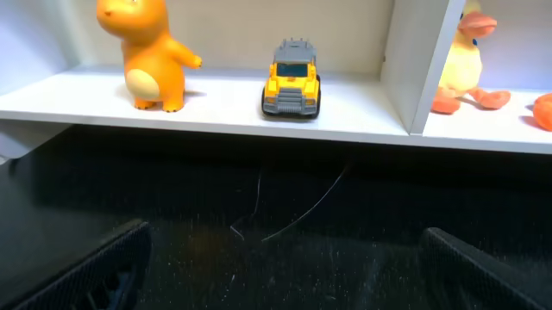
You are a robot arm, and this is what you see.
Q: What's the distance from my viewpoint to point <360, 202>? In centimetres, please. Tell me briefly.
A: 32.8 cm from the camera.
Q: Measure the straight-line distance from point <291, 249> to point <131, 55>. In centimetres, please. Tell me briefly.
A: I get 26.1 cm.
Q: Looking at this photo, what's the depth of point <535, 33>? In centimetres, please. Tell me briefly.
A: Its depth is about 35.2 cm.
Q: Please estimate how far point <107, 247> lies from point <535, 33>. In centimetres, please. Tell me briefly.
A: They're about 50.4 cm apart.
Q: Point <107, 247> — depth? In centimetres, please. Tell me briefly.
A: I'd estimate 7.8 cm.
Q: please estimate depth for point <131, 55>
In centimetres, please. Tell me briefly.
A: About 29.4 cm.
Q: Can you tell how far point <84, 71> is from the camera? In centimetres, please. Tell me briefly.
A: Maybe 47.1 cm.
